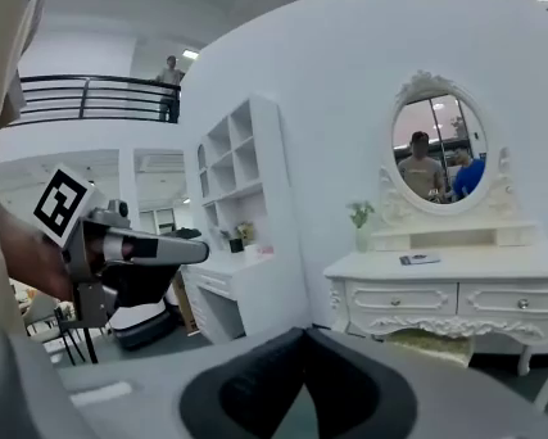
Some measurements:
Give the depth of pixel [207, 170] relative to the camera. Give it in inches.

74 in

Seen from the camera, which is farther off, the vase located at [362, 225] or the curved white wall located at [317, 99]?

The curved white wall

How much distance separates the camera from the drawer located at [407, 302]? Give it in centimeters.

54 cm

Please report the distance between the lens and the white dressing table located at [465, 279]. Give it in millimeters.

403 mm

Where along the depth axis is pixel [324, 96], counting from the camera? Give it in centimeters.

116 cm

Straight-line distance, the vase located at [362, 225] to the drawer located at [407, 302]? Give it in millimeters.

467 mm

